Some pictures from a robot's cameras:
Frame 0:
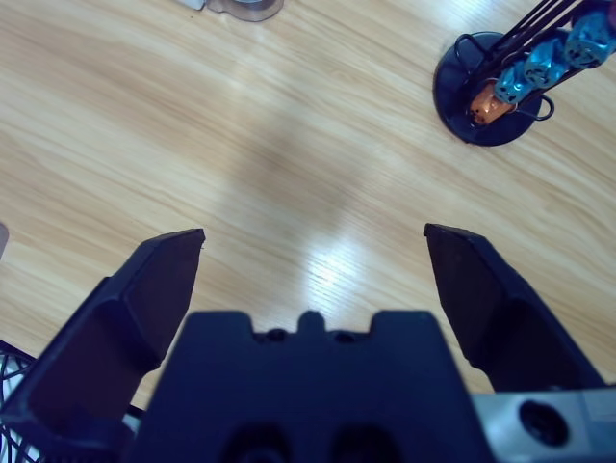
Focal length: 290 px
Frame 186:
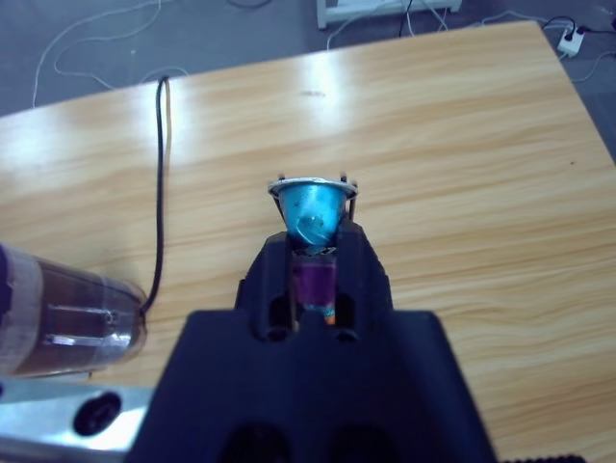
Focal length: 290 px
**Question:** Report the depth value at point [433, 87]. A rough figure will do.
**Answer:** 41cm or so.

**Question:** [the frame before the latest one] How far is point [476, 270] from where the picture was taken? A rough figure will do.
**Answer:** Maybe 9cm.

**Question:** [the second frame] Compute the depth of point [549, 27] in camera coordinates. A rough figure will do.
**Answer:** Around 142cm.

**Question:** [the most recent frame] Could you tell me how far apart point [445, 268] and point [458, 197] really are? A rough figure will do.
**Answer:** approx 9cm

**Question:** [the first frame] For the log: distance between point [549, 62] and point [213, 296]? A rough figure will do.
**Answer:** 32cm

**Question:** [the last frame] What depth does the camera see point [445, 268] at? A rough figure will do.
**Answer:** Estimated at 33cm.

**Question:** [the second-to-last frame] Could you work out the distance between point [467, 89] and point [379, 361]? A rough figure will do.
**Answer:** My estimate is 31cm.

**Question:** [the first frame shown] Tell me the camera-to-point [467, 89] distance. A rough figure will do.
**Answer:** Its depth is about 27cm.

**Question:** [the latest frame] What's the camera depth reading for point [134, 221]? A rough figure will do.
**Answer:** It's 38cm away.

